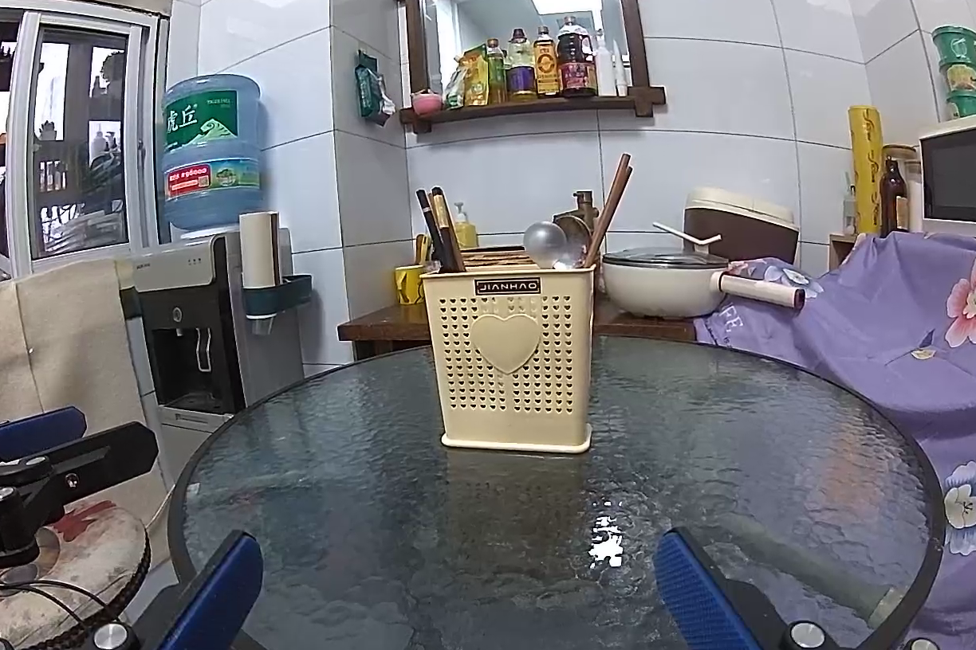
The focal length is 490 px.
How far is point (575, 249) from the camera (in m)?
0.401
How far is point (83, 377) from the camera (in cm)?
94.4
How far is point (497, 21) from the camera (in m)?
1.192
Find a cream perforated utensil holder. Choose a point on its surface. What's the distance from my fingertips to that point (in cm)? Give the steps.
Where the fingertips would meet: at (460, 527), depth ≈ 12.9 cm
Cream perforated utensil holder: at (507, 330), depth ≈ 39.9 cm
Ahead = object depth − fingertip depth = 39.9 − 12.9 = 27.0 cm
Right of the fingertips ≈ 4.0 cm
Down from the fingertips ≈ -8.7 cm
Total distance = √(ahead² + right² + down²) = √(27.0² + 4.0² + (-8.7)²) = 28.6 cm
